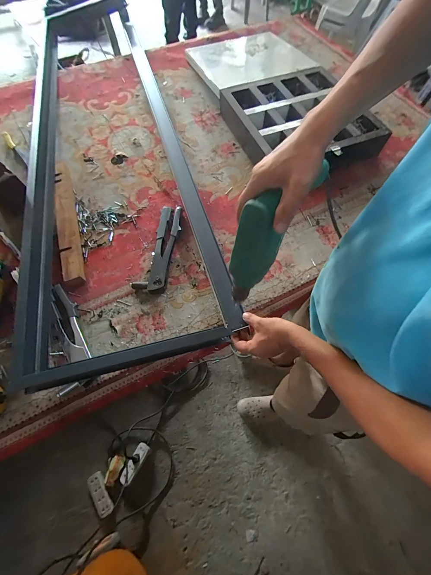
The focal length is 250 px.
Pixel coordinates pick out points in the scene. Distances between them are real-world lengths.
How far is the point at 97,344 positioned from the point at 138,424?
2.465 feet

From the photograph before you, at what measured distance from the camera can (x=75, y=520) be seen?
3.162 ft

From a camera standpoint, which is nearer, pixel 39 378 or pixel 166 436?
pixel 39 378

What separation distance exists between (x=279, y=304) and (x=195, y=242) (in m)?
0.26

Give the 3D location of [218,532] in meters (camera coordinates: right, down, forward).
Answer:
(0.013, 0.949, 0.963)

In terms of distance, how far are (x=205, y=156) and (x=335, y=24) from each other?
2.01m

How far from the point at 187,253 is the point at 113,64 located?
2.974 feet

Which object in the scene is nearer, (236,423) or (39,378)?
(39,378)

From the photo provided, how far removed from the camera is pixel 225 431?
112.7 cm

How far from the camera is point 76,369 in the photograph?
0.42 m

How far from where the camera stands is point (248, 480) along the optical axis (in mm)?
1042

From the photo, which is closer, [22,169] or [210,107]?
[22,169]

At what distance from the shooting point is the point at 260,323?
48.0cm

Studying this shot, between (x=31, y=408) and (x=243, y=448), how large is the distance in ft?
3.01

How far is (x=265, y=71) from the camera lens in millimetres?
1032

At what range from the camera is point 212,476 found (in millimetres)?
1051

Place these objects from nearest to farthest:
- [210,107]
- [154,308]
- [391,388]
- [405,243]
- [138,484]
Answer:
[405,243], [391,388], [154,308], [210,107], [138,484]

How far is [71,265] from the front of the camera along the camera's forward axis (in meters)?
0.57

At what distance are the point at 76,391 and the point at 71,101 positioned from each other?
3.236 feet

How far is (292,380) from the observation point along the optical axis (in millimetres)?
651

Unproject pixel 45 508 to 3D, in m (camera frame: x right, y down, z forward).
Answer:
(-0.655, 0.853, 0.960)

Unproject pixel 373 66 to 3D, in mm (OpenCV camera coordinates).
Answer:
(183, -256, 288)

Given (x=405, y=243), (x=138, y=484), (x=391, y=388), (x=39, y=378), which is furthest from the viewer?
(x=138, y=484)
